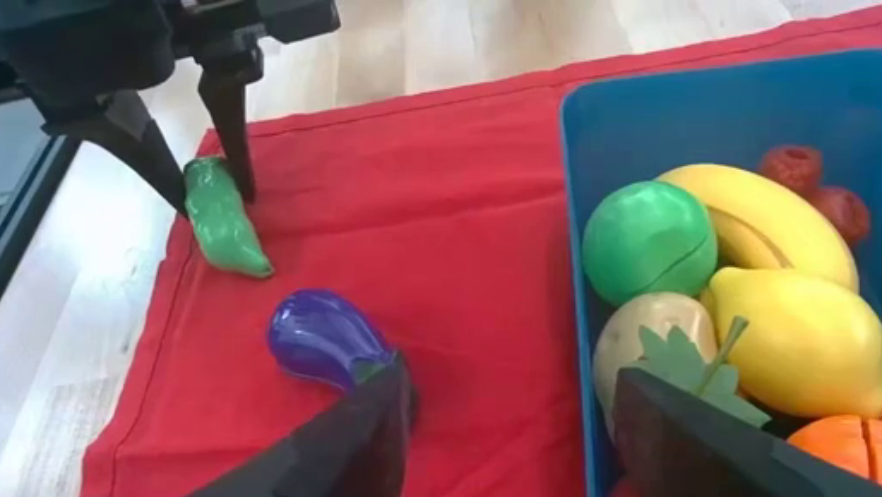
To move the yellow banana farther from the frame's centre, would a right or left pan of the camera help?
Left.
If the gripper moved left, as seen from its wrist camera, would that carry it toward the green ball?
No.
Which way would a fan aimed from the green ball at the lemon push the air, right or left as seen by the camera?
Right.
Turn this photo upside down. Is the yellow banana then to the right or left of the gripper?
Left.
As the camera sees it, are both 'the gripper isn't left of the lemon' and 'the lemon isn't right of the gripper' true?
No.
